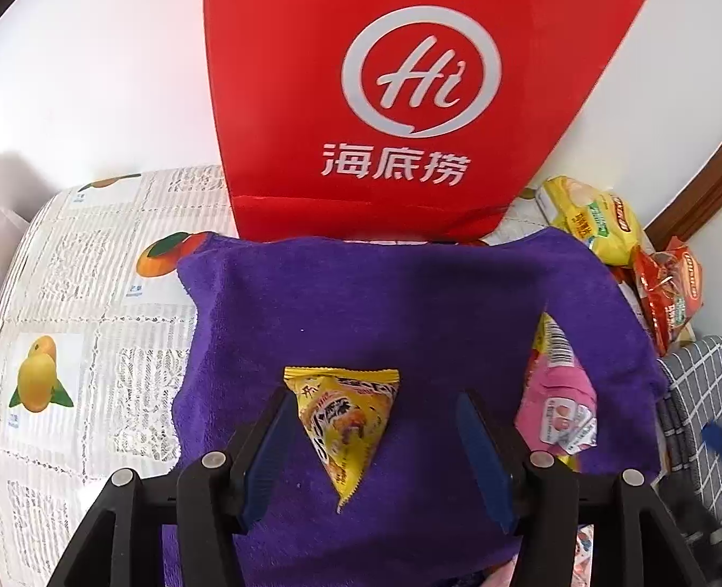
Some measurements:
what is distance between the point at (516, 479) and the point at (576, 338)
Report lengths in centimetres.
23.1 cm
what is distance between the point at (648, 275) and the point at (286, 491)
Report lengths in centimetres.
41.9 cm
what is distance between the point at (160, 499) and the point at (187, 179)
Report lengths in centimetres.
31.2 cm
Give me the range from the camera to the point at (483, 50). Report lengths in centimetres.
12.8 cm
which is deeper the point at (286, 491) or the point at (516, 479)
The point at (286, 491)
